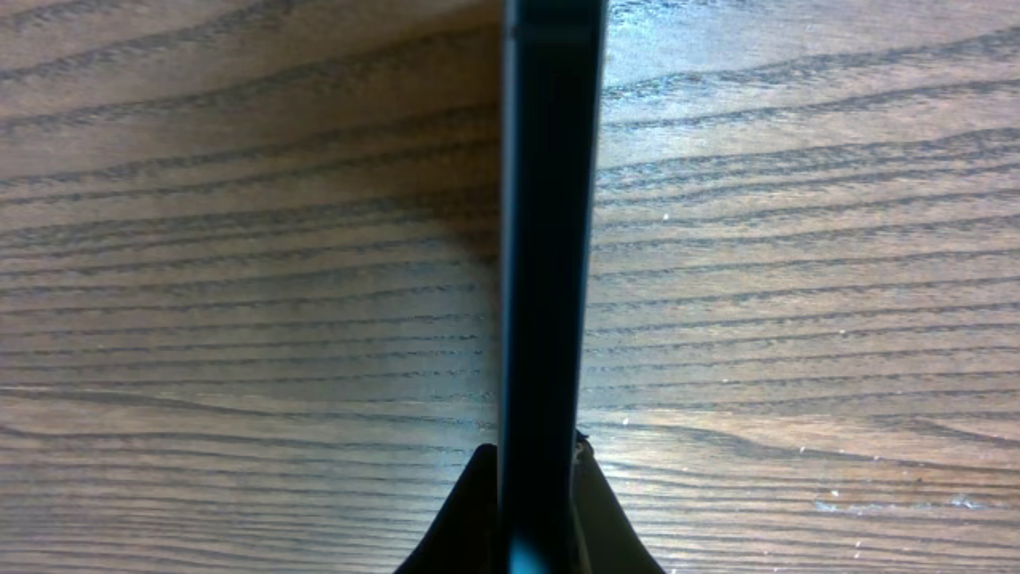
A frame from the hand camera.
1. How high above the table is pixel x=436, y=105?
0 millimeters
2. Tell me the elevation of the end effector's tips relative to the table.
42 millimeters
